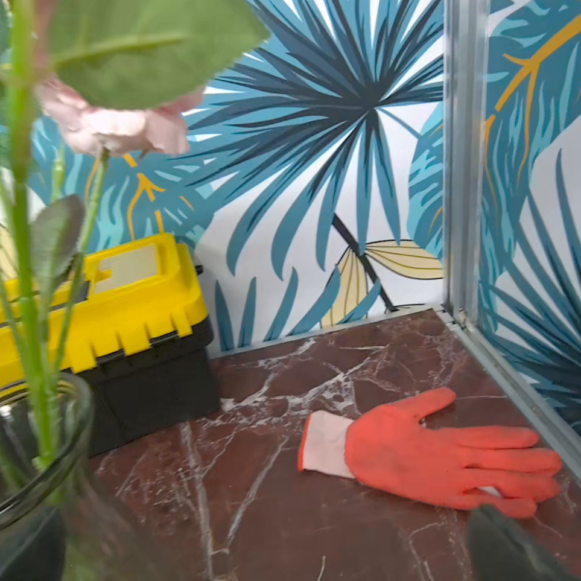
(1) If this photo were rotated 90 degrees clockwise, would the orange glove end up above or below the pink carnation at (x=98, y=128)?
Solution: below
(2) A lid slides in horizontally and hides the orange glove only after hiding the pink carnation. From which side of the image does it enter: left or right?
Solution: left
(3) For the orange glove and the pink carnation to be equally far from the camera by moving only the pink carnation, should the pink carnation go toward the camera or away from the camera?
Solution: away from the camera
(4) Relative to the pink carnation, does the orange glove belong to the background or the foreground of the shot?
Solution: the background
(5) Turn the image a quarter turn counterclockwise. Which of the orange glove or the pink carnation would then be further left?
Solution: the pink carnation
